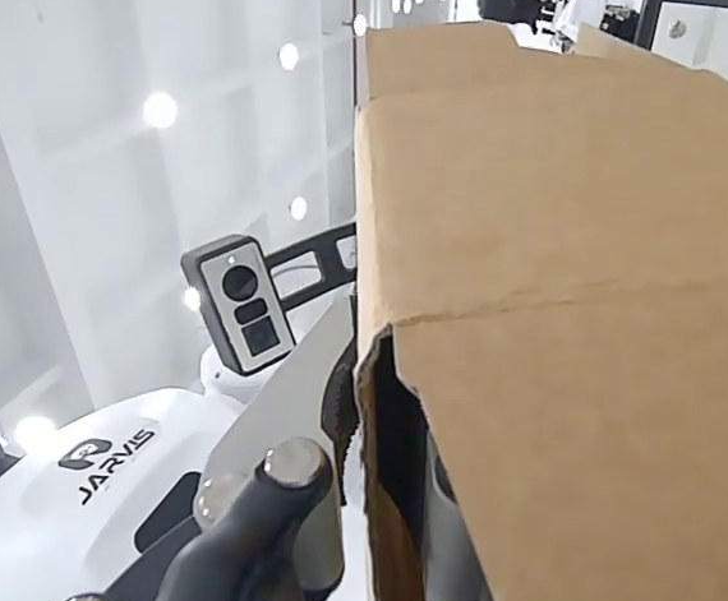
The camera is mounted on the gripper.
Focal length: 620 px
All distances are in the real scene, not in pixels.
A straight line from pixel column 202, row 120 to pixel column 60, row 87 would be 1.28 metres long.
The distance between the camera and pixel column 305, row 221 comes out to 6.10 metres.
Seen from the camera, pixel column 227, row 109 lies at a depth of 5.00 metres.
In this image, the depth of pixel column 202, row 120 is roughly 4.76 metres.
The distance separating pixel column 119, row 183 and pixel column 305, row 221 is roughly 2.25 metres.
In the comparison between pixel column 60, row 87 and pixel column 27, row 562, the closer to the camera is pixel column 27, row 562.
